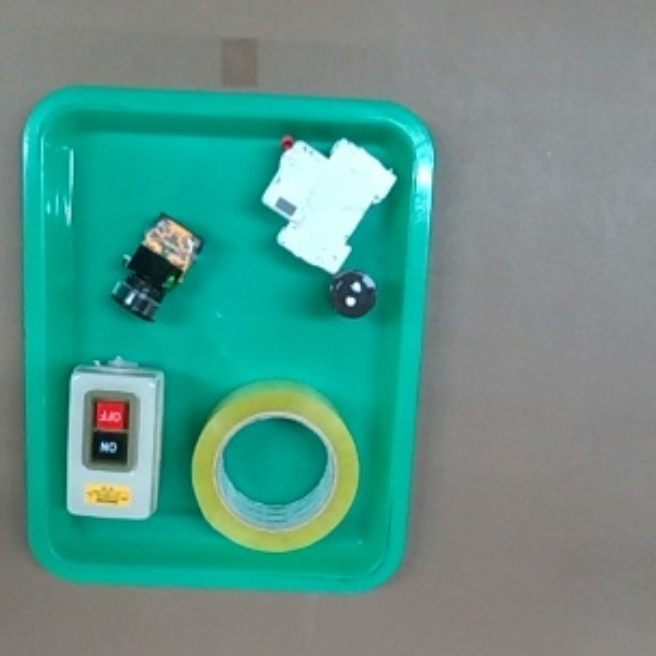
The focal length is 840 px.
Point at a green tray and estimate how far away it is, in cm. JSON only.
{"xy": [115, 158], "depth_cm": 55.4}
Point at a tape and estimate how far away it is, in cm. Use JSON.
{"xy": [268, 527], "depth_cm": 56.7}
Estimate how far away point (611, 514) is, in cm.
61.3
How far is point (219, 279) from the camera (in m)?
0.572
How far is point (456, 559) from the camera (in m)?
0.619
